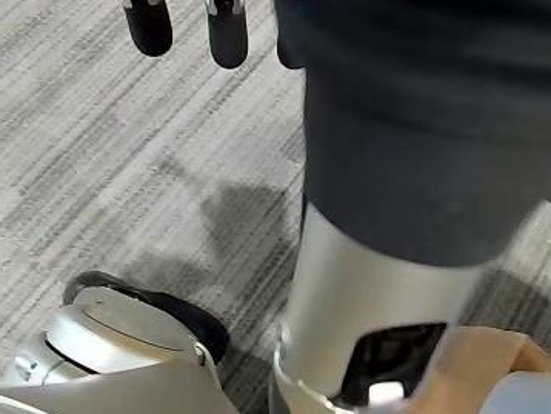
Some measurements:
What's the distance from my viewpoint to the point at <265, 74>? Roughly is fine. 0.60m
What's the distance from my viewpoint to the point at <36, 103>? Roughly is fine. 0.56m
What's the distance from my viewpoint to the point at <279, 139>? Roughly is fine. 0.59m
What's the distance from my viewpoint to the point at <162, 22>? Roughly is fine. 0.18m
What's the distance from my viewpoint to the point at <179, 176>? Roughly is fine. 0.56m
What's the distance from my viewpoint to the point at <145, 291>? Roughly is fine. 0.52m
